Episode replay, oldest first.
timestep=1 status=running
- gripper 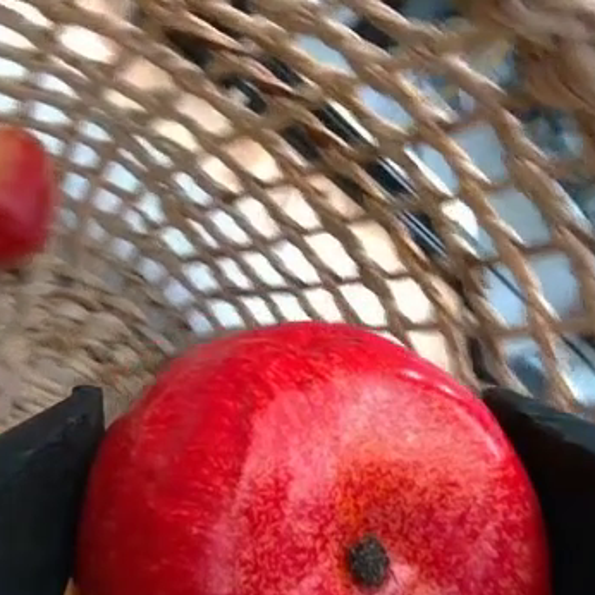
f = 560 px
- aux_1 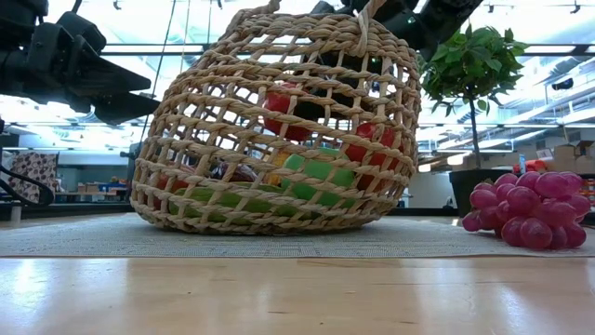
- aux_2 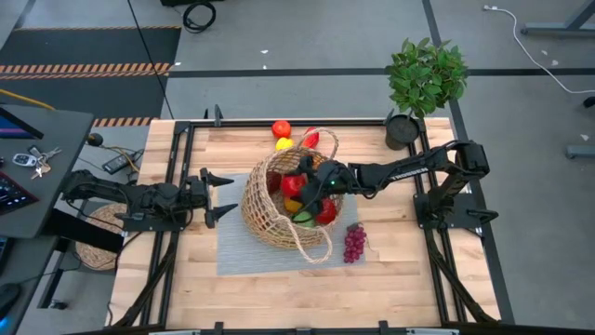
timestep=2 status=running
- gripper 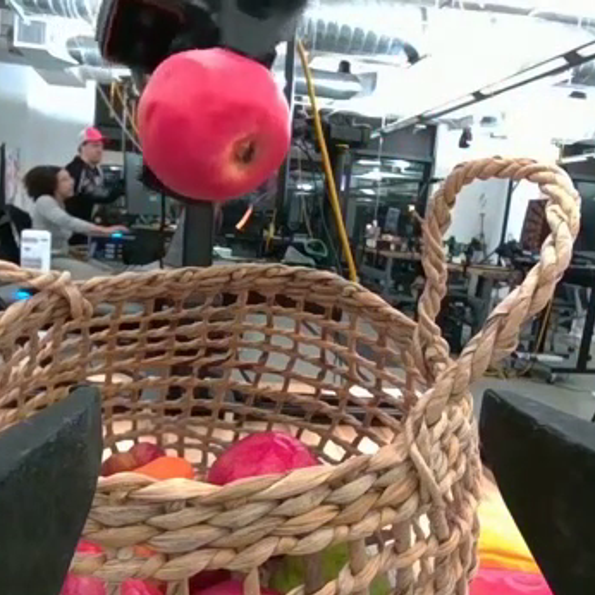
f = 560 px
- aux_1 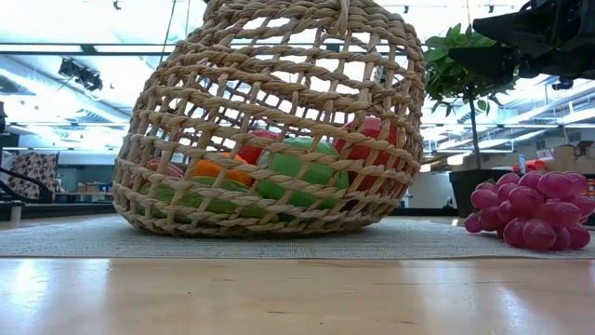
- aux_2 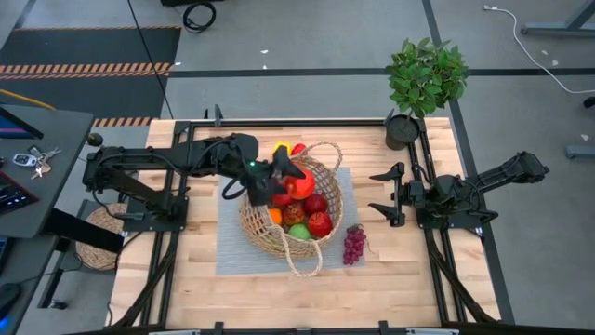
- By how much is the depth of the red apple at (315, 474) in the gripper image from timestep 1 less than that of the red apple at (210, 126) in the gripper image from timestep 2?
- 16.8 centimetres.
